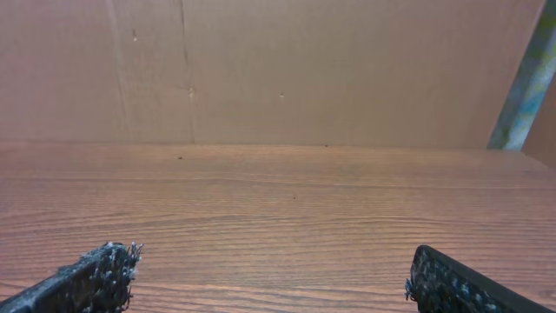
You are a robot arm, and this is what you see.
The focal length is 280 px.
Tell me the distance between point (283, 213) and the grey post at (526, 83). 0.572 m
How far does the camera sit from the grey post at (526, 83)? 0.570 m
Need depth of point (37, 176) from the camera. 0.500 m
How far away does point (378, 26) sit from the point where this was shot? 0.531 m
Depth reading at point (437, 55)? 0.550 m
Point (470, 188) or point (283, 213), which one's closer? point (283, 213)
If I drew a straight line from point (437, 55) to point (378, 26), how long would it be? 0.134 m
